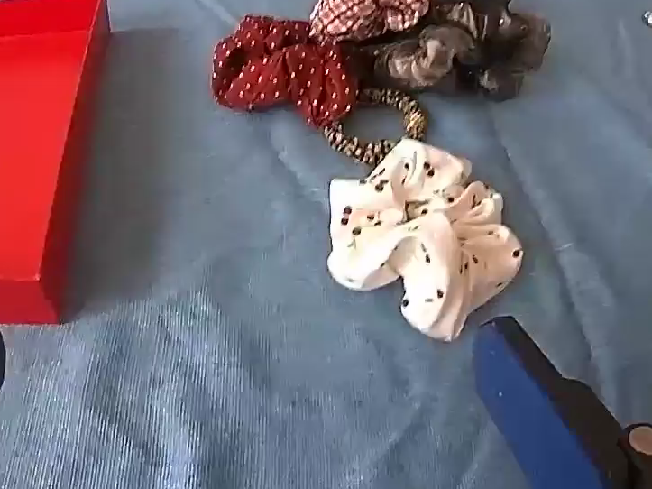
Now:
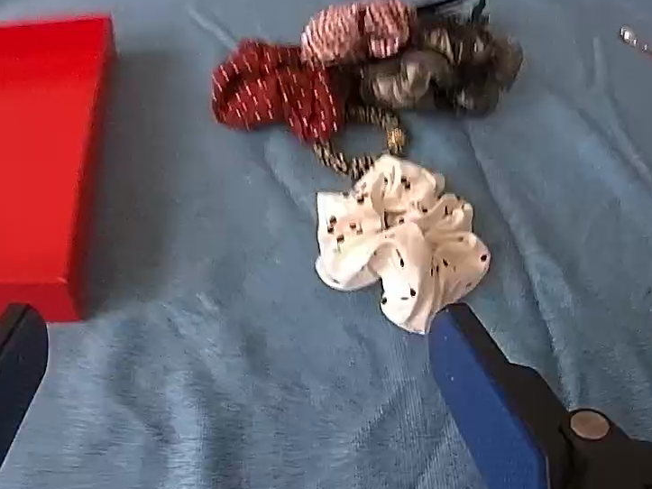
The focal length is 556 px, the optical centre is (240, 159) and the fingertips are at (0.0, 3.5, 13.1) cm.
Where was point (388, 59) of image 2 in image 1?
[406, 35]
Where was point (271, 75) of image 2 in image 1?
[278, 52]
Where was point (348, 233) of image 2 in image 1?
[365, 226]
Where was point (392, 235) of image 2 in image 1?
[416, 227]
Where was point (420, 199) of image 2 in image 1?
[446, 187]
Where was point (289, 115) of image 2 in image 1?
[298, 95]
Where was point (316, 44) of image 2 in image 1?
[326, 17]
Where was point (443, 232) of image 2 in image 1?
[471, 224]
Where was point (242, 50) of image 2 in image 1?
[245, 25]
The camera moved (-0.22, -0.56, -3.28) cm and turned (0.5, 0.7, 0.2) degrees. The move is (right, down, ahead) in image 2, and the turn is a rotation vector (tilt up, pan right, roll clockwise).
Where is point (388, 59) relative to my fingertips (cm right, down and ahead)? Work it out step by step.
Match in image 1: (406, 35)
Lens distortion: too large to triangulate
Depth ≈ 33.2 cm
Right of the camera ≈ 9.2 cm
Down from the camera ≈ -6.2 cm
Offset = (right, down, depth) − fingertips = (9.2, -6.2, 33.2) − (0.0, 3.5, 13.1) = (9.2, -9.7, 20.1) cm
Between the fingers? no
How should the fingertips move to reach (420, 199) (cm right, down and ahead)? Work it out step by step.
Match in image 1: (446, 187)
Lens distortion: too large to triangulate
Depth ≈ 26.7 cm
Right of the camera ≈ 9.0 cm
Down from the camera ≈ 2.0 cm
Offset = (right, down, depth) − fingertips = (9.0, 2.0, 26.7) − (0.0, 3.5, 13.1) = (9.0, -1.5, 13.6) cm
Between the fingers? no
